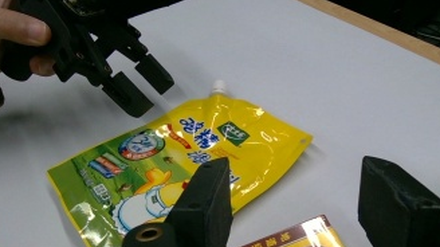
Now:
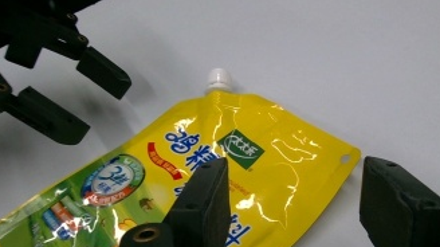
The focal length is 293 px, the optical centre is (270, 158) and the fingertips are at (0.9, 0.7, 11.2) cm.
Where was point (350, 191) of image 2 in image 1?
[304, 163]
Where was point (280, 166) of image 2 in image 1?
[260, 145]
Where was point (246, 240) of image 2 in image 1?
[237, 184]
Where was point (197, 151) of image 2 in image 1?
[203, 132]
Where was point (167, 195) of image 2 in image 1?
[182, 156]
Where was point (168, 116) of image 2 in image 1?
[181, 108]
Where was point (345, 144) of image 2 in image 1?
[303, 133]
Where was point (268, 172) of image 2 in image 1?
[252, 148]
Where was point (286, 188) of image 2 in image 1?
[263, 158]
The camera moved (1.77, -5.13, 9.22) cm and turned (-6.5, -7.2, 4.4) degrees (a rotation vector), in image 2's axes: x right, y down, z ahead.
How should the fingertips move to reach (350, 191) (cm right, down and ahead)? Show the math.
In image 1: (304, 163)
Lens distortion: small
Without the rotation = (304, 163) rotated by (6.5, 7.2, -4.4) degrees = (341, 125)
Parallax in y = 125 - 191 = -66 px
Pixels from centre = 125 - 158 = -33 px
Depth = (focal length × move down - pixels from centre × move ahead) / parallax = (293 × (-5.13) - (-33) × 9.22) / (-66) = (-1503.09 - (-304.26)) / (-66) = -1198.83 / (-66) = 18.2 cm
Right of the camera = (x - centre x) × depth / focal length = (350 - 270) × 18.2 / 293 = 5.0 cm
Down from the camera = (y - centre y) × depth / focal length = (191 - 158) × 18.2 / 293 = 2.0 cm
From the fingertips = (right, down, depth) - fingertips = (5.0, 2.0, 18.2) - (0.9, 0.7, 11.2) = (4.1, 1.3, 7.0) cm
Is that point where the fingertips would close? no
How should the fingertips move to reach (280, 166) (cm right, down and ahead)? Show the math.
In image 1: (260, 145)
Lens distortion: small
Without the rotation = (260, 145) rotated by (6.5, 7.2, -4.4) degrees = (295, 111)
Parallax in y = 111 - 166 = -55 px
Pixels from centre = 111 - 158 = -47 px
Depth = (focal length × move down - pixels from centre × move ahead) / parallax = (293 × (-5.13) - (-47) × 9.22) / (-55) = (-1503.09 - (-433.34)) / (-55) = -1069.75 / (-55) = 19.4 cm
Right of the camera = (x - centre x) × depth / focal length = (280 - 270) × 19.4 / 293 = 0.7 cm
Down from the camera = (y - centre y) × depth / focal length = (166 - 158) × 19.4 / 293 = 0.5 cm
From the fingertips = (right, down, depth) - fingertips = (0.7, 0.5, 19.4) - (0.9, 0.7, 11.2) = (-0.2, -0.2, 8.2) cm
Is that point where the fingertips would close? no
